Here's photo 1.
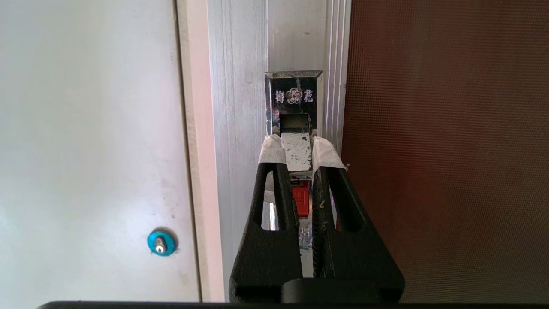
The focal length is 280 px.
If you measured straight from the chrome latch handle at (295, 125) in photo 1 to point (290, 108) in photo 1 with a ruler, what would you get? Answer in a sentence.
Taking depth into account, the chrome latch handle at (295, 125) in photo 1 and point (290, 108) in photo 1 are 0.4 inches apart.

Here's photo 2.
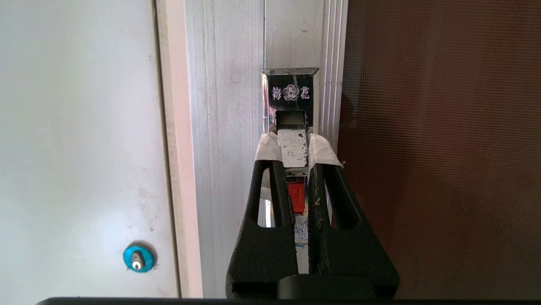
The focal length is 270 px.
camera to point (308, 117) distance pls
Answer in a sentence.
Measured from the camera, point (308, 117) is 5.7 inches away.

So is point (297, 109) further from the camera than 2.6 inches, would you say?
yes

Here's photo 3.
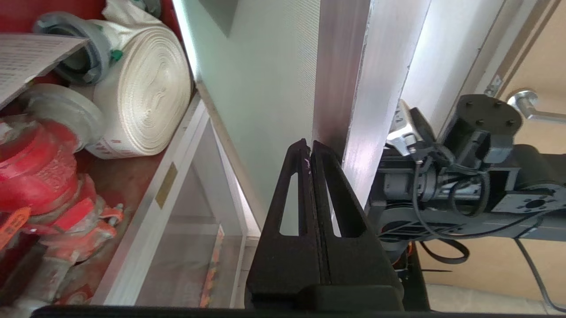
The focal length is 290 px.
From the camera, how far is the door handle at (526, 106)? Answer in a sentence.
The door handle at (526, 106) sits 24.5 inches from the camera.

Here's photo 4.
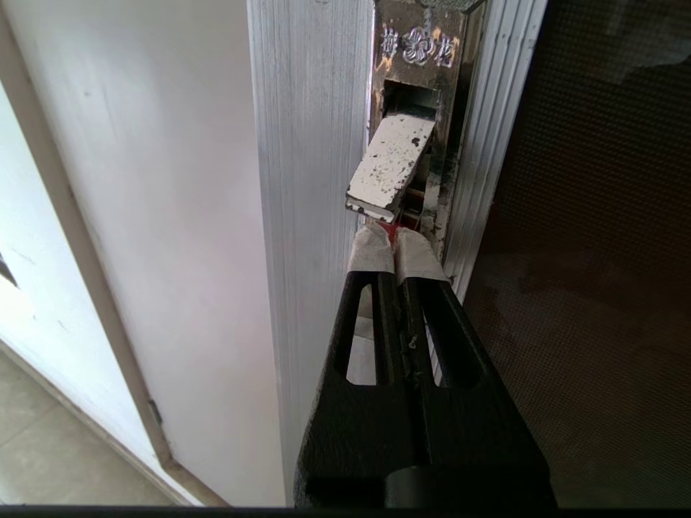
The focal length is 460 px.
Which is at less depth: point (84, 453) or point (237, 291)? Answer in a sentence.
Between point (84, 453) and point (237, 291), the one closer to the camera is point (237, 291).

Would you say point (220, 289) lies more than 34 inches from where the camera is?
no

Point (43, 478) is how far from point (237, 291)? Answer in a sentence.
The real-world distance between point (237, 291) and point (43, 478) is approximately 51.1 inches.

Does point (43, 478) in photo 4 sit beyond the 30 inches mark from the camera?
yes

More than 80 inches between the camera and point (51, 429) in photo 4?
no

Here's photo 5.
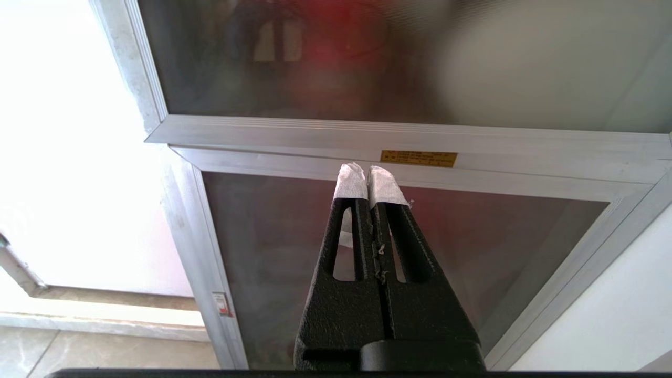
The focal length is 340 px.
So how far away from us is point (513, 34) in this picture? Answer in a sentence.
Seen from the camera, point (513, 34) lies at a depth of 13.3 inches.

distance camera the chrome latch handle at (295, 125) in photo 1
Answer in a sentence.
The scene depth at the chrome latch handle at (295, 125) in photo 1 is 5.8 inches.

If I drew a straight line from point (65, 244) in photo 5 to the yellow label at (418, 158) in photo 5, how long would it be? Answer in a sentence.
The vector from point (65, 244) in photo 5 to the yellow label at (418, 158) in photo 5 has a length of 39.6 inches.

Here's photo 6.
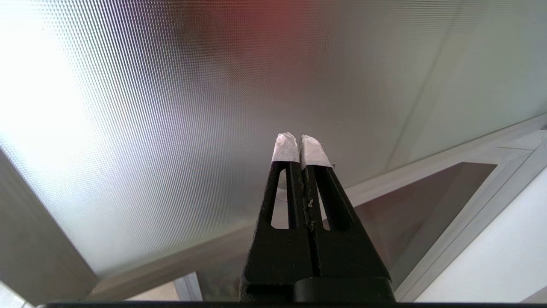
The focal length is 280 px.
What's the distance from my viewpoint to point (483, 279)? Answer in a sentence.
Relative to the camera, point (483, 279) sits at a depth of 21.2 inches.

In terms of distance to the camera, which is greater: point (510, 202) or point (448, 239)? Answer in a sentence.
Of the pair point (510, 202) and point (448, 239), the one farther out is point (448, 239).

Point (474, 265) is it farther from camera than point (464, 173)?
yes

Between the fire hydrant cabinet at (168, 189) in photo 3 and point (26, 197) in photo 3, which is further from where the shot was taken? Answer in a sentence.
Comparing point (26, 197) in photo 3 with the fire hydrant cabinet at (168, 189) in photo 3, the object at greater depth is the fire hydrant cabinet at (168, 189) in photo 3.

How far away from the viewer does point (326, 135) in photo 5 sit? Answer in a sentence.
The camera sees point (326, 135) in photo 5 at a depth of 15.4 inches.

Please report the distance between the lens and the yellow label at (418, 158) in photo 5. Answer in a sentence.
Relative to the camera, the yellow label at (418, 158) in photo 5 sits at a depth of 15.8 inches.

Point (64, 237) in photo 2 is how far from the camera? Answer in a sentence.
Relative to the camera, point (64, 237) in photo 2 sits at a depth of 10.9 inches.

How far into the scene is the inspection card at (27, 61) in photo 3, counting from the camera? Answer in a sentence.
In camera coordinates, the inspection card at (27, 61) in photo 3 has a depth of 11.9 inches.

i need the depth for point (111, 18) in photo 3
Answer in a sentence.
The distance between the lens and point (111, 18) in photo 3 is 21.8 inches.

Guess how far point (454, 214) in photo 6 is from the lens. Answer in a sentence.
Seen from the camera, point (454, 214) in photo 6 lies at a depth of 20.1 inches.

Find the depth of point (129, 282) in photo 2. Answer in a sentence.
In camera coordinates, point (129, 282) in photo 2 has a depth of 11.2 inches.

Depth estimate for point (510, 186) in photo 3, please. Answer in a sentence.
Point (510, 186) in photo 3 sits 12.4 inches from the camera.

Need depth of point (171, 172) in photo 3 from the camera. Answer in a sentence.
The distance between the lens and point (171, 172) in photo 3 is 22.8 inches.

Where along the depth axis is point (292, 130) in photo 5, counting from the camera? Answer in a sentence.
The camera is separated from point (292, 130) in photo 5 by 15.4 inches.

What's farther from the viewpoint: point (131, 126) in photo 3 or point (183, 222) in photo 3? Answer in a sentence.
Comparing how far point (131, 126) in photo 3 and point (183, 222) in photo 3 are from the camera, the farther is point (183, 222) in photo 3.

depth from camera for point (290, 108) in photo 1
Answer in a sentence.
Point (290, 108) in photo 1 lies at roughly 5.7 inches from the camera.

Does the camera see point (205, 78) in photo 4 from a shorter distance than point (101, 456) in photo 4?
yes

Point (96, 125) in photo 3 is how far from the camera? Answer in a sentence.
Relative to the camera, point (96, 125) in photo 3 sits at a depth of 16.4 inches.

